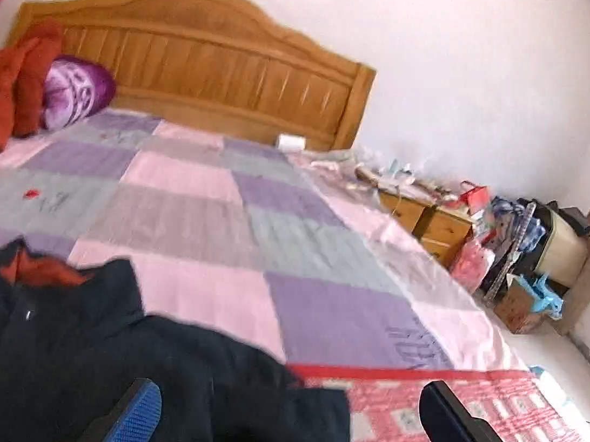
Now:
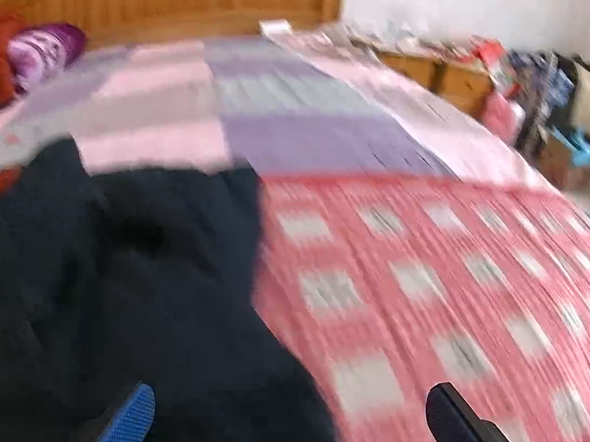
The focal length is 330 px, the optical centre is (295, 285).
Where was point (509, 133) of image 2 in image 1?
[477, 278]
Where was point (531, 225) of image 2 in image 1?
[504, 408]
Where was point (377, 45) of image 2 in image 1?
[378, 181]
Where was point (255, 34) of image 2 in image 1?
[271, 145]
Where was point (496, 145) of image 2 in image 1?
[481, 321]
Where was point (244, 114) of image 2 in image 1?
[284, 273]
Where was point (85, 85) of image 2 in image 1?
[111, 153]
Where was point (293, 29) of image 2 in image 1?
[306, 149]
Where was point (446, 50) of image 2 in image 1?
[437, 194]
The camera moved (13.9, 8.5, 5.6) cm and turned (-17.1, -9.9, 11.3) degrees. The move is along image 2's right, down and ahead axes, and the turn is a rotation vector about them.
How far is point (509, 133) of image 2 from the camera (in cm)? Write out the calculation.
Match in image 1: (477, 278)
Lens distortion: too large to triangulate
Depth by eye ≈ 163.7 cm
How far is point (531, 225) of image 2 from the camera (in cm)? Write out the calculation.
Match in image 1: (504, 408)
Lens distortion: too large to triangulate
Depth by eye ≈ 36.2 cm
